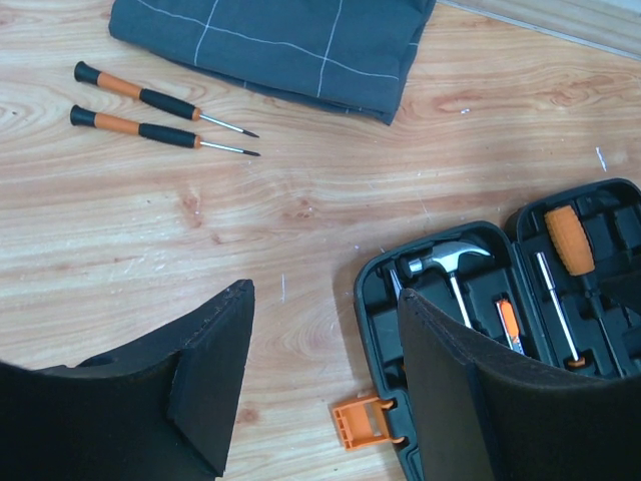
Would the hammer located at (x=446, y=259) be on the left or right hand side of a person facing the camera head-on?
left
Swiping the hammer located at (x=446, y=259) away from the gripper: right or left, from the camera's view?
right
